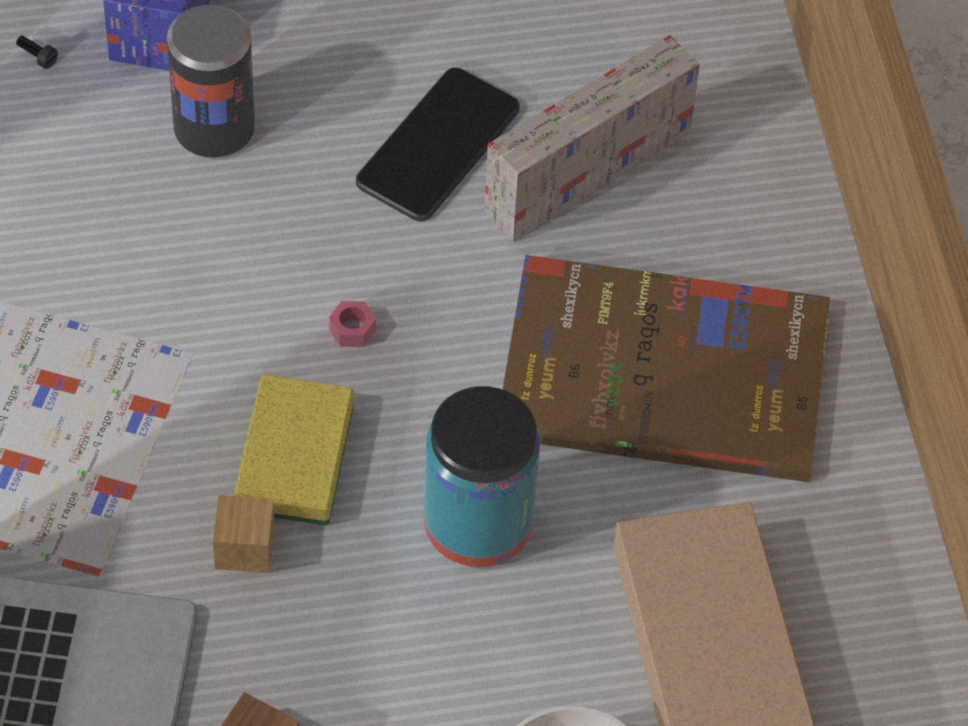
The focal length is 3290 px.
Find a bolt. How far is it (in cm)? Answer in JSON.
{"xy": [40, 52], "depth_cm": 269.6}
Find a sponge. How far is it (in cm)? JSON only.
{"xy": [296, 447], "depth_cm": 248.5}
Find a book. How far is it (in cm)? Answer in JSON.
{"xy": [669, 367], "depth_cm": 255.2}
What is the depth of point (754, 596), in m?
2.411
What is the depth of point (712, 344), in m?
2.565
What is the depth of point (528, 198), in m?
2.593
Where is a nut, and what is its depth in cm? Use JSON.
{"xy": [352, 313], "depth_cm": 257.5}
